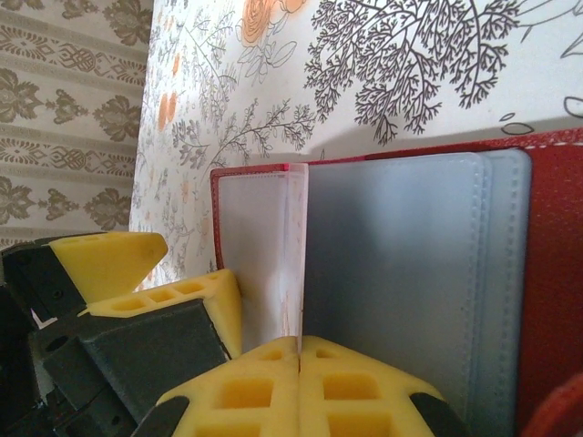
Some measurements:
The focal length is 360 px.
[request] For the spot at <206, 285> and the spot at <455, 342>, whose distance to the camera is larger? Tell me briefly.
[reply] I think the spot at <206, 285>.
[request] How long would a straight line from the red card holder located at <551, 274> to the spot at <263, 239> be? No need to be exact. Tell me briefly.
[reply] Best guess: 9cm.
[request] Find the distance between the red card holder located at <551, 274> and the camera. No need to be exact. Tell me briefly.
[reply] It's roughly 6cm from the lens.
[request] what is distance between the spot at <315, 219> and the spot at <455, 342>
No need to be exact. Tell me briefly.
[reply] 5cm
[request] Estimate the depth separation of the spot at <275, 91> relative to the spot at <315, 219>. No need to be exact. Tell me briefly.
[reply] That's about 6cm.
